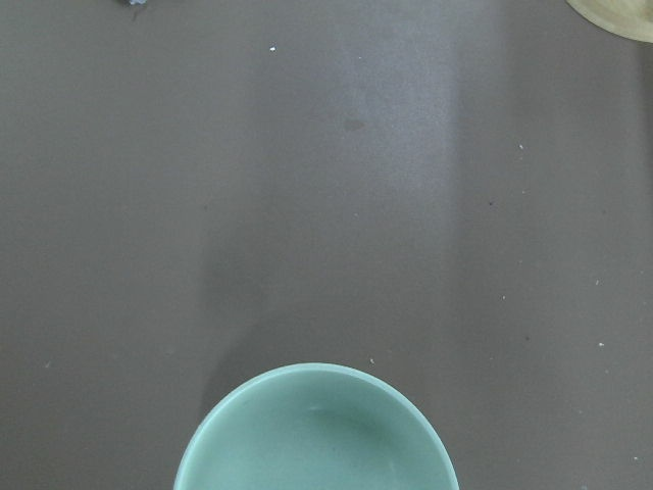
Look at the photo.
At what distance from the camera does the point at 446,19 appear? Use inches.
Around 13.0 inches
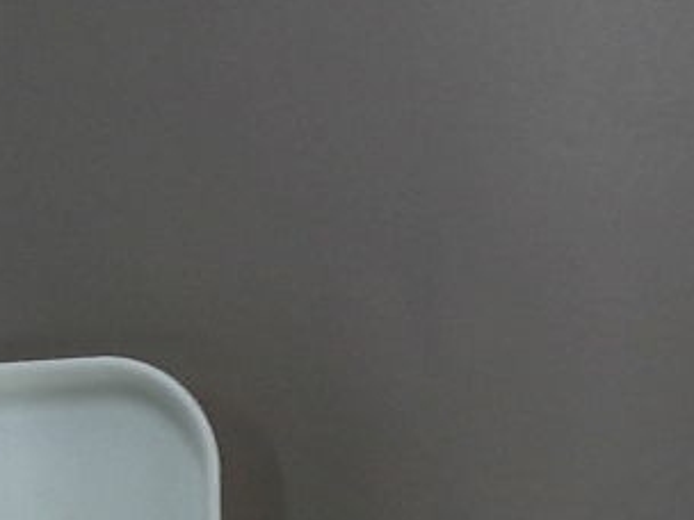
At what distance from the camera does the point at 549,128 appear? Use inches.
Around 12.6 inches
